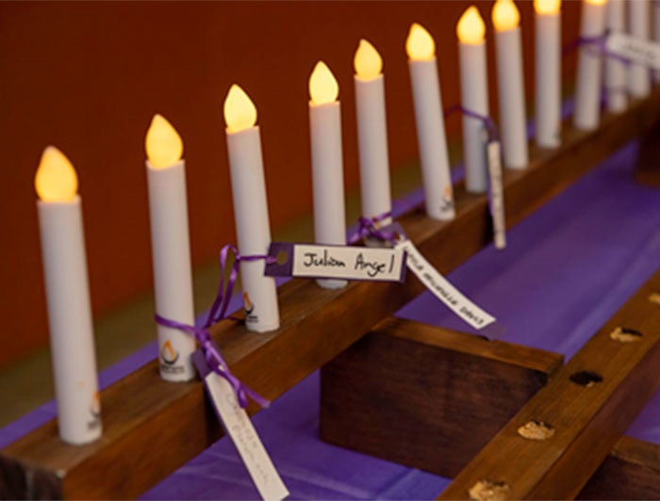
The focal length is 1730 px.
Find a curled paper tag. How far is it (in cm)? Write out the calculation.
Position in the image: (337, 262)
Endpoints: (268, 263), (404, 266)
Span in pixels = √((404 - 268)² + (266 - 263)²) = 136 px
Actual span ≈ 8.9 cm
Distance = focal length · actual span / span in pixels = 1730 · 8.9 / 136 = 113.2 cm
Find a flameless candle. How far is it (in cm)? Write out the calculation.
Position in the image: (69, 298)
Endpoints: (52, 146), (80, 443)
Span in pixels = √((80 - 52)² + (443 - 146)²) = 298 px
Actual span ≈ 16.2 cm
Distance = focal length · actual span / span in pixels = 1730 · 16.2 / 298 = 94.0 cm
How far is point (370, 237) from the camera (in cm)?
122.4
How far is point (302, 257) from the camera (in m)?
1.106
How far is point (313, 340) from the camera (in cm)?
112.5
